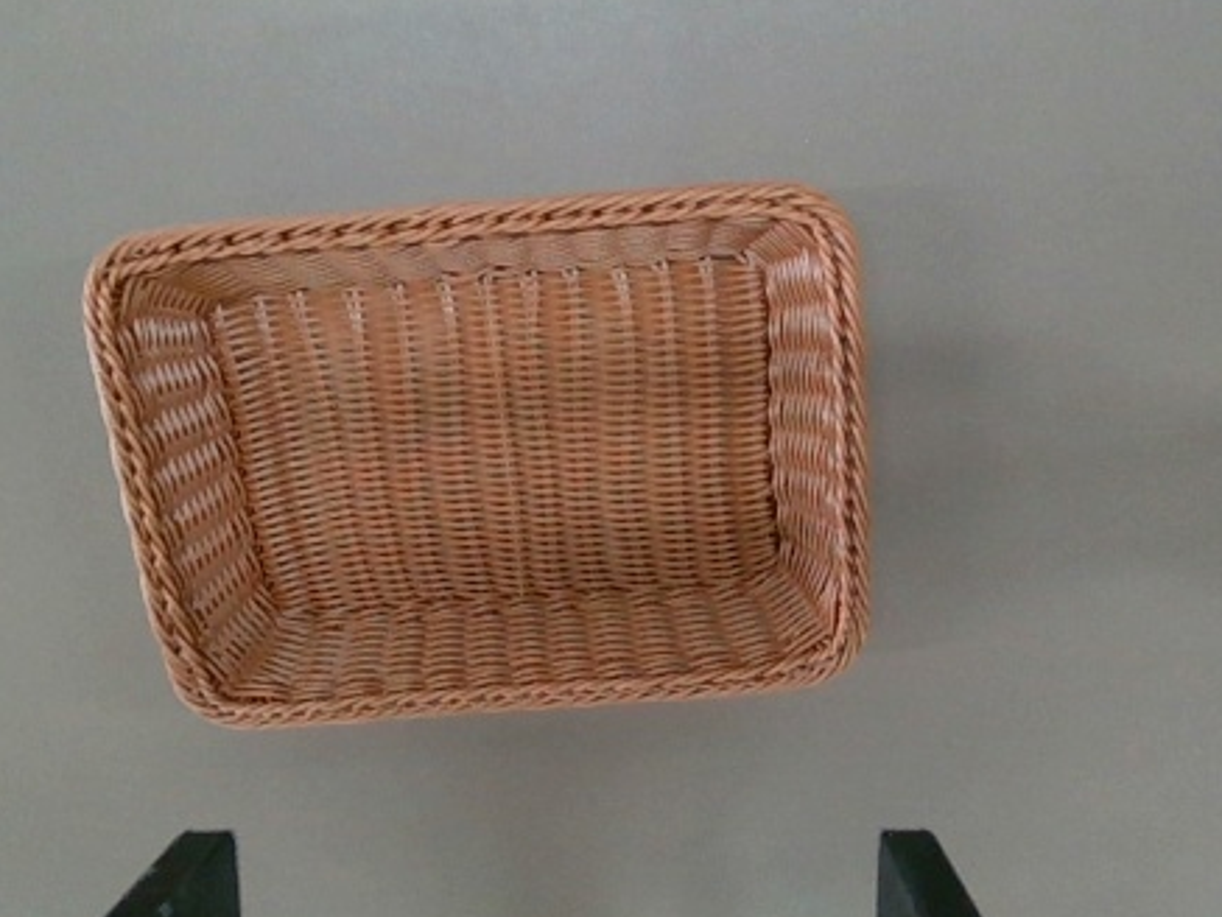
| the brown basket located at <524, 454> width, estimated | 0.24 meters |
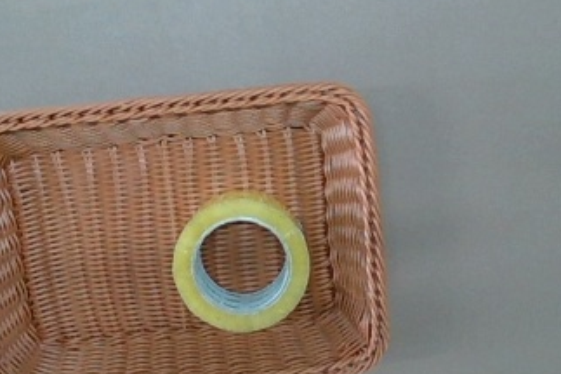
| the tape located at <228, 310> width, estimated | 0.11 meters |
